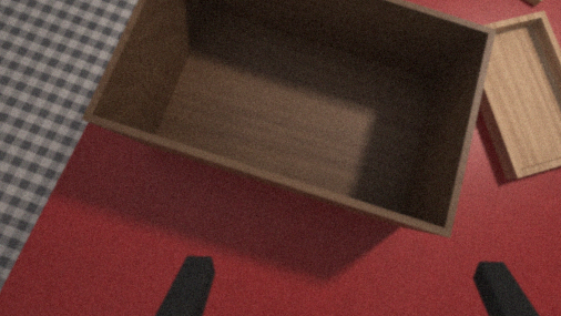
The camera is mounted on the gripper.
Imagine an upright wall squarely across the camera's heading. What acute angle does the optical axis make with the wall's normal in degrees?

83 deg

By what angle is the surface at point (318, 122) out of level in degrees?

0 deg

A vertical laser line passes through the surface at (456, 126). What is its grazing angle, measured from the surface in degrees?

0 deg

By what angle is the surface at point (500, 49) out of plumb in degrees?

90 deg

